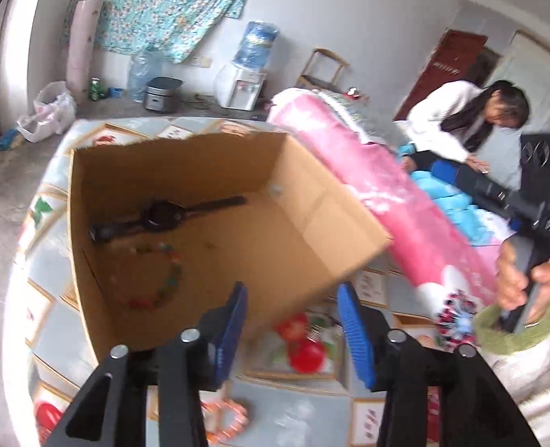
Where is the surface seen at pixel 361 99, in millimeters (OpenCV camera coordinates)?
(452, -673, 1145)

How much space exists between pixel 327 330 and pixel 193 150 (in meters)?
0.276

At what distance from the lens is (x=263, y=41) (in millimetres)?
1430

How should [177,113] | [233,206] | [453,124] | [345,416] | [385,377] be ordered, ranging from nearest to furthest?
[385,377]
[345,416]
[233,206]
[453,124]
[177,113]

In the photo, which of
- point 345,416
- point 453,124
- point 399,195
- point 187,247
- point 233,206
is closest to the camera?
point 345,416

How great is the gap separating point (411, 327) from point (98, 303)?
0.400 m

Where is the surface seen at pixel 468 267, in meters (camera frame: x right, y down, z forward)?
(0.486, 0.107, 0.471)

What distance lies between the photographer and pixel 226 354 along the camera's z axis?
7.4 cm

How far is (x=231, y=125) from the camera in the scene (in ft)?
1.829

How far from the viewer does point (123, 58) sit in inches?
49.64

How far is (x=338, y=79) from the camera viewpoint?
203.3cm

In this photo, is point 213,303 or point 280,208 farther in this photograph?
point 280,208

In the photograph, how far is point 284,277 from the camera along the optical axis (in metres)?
0.311

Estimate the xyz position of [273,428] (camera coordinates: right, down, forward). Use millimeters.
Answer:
(-5, 197, 176)

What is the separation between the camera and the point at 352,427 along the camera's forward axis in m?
0.191

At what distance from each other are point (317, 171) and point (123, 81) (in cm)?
193.4

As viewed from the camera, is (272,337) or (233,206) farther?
(233,206)

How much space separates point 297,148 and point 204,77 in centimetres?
183.6

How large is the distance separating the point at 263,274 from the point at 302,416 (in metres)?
0.177

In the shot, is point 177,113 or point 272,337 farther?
point 177,113

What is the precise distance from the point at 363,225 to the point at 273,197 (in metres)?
0.170

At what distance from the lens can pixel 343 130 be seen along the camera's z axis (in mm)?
712

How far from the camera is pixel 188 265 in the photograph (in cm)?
27.2
